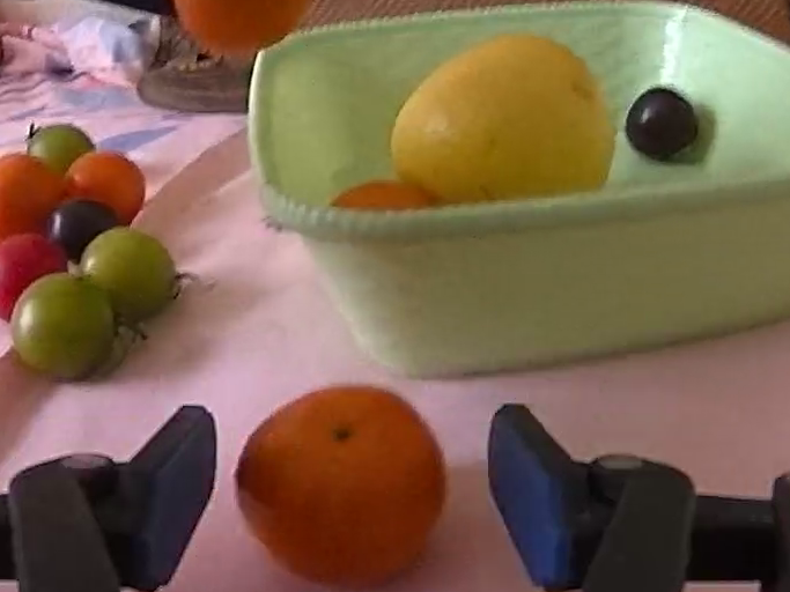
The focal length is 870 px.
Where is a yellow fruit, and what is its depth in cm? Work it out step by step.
Pixel: (512, 117)
Endpoints: (394, 127), (608, 108)
Apparent span = √((608 - 394)² + (127 - 108)²) = 215 px
Physical span ≈ 6.0 cm
Depth = focal length · physical span / apparent span = 870 · 6.0 / 215 = 24.3 cm
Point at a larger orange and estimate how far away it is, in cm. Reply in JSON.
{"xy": [339, 478], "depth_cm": 12.8}
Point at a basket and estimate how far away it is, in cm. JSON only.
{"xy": [724, 243], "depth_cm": 18.3}
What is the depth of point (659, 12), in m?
0.315
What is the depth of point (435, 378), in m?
0.209
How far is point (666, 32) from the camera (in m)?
0.313
